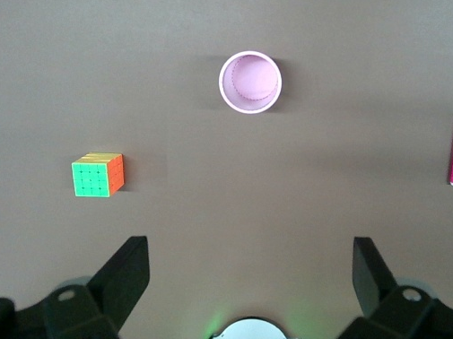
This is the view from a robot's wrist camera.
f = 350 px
> State the distance between the gripper fingertips and the pink cup at pixel (250, 82).
[a] 17.5 in
[b] 8.6 in
a
